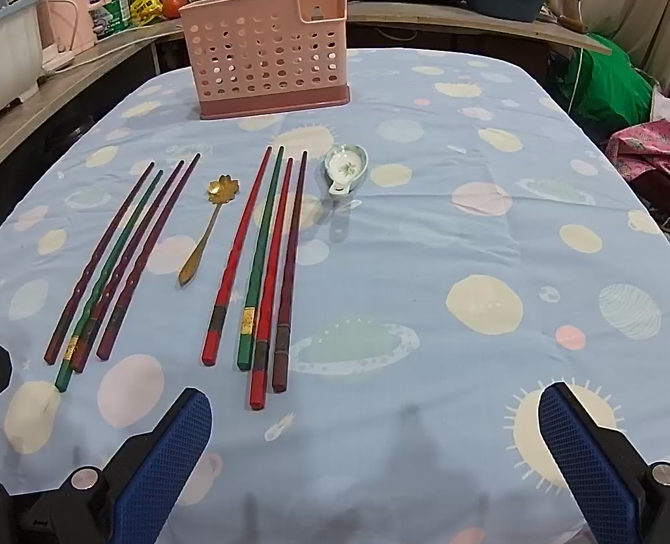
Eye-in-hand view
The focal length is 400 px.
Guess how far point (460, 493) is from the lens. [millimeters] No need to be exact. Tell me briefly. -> Roughly 158 mm from the viewpoint.
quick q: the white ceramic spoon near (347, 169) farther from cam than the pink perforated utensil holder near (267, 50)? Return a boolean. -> false
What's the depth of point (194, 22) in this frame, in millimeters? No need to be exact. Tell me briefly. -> Roughly 369 mm.
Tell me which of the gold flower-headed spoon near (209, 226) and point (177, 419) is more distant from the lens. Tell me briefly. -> The gold flower-headed spoon near (209, 226) is more distant.
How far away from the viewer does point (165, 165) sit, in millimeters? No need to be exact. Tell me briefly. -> 383 mm from the camera.
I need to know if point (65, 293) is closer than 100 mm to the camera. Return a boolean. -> false
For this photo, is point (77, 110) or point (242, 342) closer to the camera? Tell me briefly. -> Going with point (242, 342).
